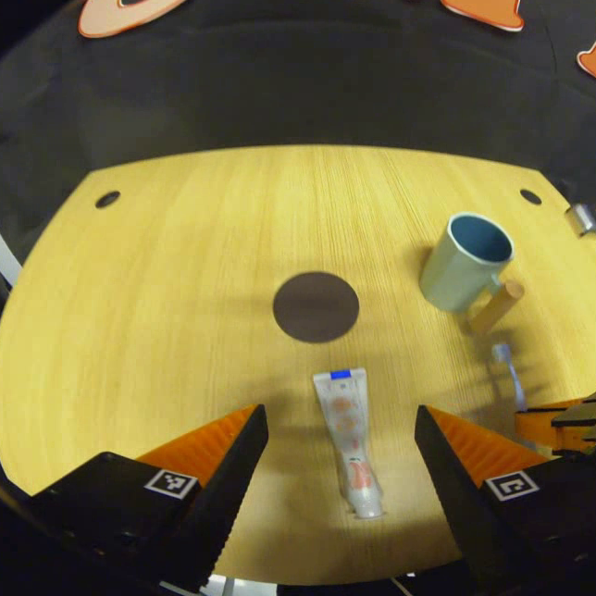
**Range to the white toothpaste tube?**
roughly 24.2 cm

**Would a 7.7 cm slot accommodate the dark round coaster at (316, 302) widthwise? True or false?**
false

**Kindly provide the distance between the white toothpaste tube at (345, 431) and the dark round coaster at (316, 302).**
roughly 17.3 cm

